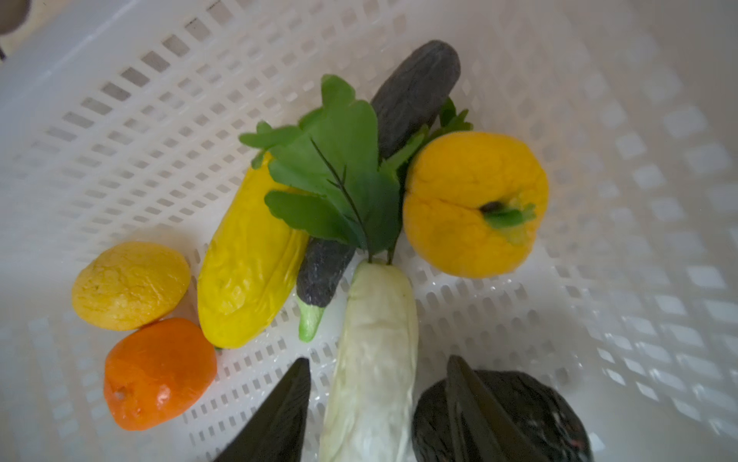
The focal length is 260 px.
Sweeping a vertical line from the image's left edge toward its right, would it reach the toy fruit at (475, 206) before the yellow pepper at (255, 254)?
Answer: no
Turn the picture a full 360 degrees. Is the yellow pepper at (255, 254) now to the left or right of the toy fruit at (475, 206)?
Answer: left
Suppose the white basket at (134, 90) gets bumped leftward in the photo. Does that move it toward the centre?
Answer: no
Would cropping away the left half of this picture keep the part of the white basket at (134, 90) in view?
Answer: no
